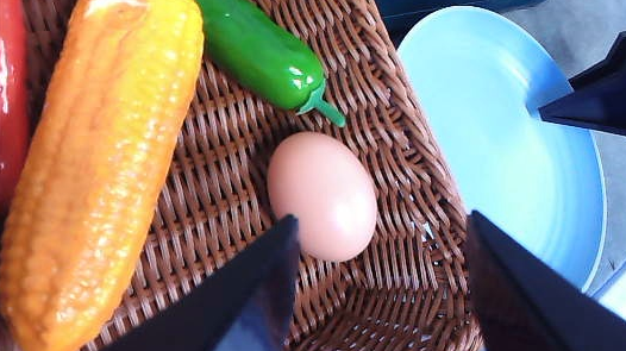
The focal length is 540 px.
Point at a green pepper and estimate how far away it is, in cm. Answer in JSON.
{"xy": [246, 44], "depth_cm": 23.6}
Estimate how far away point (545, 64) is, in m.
0.412
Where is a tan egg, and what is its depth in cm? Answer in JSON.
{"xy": [320, 183], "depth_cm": 23.0}
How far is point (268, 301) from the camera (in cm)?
9.9
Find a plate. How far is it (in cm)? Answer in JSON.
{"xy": [482, 76], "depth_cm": 39.1}
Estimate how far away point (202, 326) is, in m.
0.079
